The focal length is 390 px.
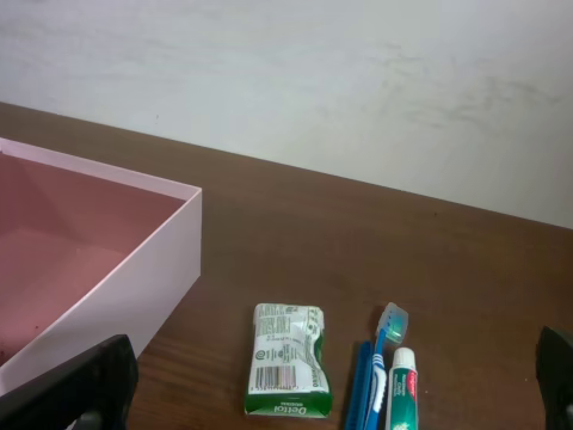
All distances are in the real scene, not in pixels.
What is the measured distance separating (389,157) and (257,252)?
292mm

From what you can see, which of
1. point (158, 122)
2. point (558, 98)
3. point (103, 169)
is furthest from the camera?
point (158, 122)

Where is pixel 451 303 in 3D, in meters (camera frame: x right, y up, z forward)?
(0.171, -0.092, 0.386)

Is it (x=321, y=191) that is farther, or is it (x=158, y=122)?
(x=158, y=122)

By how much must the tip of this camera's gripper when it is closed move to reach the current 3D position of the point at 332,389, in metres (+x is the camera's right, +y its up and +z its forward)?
(0.026, -0.095, 0.189)

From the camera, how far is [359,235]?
480 millimetres

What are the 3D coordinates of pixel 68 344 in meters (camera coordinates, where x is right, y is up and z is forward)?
(-0.106, -0.063, 0.199)

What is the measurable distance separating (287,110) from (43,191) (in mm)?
345

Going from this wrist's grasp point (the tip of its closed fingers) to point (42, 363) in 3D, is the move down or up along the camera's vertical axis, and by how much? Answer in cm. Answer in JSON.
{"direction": "down", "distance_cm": 3.2}

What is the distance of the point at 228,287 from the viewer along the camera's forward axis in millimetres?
369

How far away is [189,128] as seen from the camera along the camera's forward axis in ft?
2.131

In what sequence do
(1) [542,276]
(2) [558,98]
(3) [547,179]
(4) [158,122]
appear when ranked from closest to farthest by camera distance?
1. (1) [542,276]
2. (2) [558,98]
3. (3) [547,179]
4. (4) [158,122]

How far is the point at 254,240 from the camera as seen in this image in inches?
17.31

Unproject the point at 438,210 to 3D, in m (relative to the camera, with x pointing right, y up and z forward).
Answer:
(0.233, 0.006, 0.574)

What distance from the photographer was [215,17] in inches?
21.97

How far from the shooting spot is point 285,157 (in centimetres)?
63.6

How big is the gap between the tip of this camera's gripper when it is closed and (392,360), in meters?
0.242

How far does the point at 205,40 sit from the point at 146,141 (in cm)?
18.7

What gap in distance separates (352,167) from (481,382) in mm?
384

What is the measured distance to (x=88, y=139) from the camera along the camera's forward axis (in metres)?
0.620

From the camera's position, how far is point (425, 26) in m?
0.501

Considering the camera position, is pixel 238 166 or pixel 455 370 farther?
pixel 238 166

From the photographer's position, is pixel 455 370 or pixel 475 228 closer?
pixel 455 370

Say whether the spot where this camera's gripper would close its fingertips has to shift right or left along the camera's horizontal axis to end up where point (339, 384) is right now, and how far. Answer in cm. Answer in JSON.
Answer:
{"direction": "right", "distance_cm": 3.2}

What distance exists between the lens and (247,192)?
21.19 inches

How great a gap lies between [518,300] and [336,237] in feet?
0.713

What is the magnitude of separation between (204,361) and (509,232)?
47.0cm
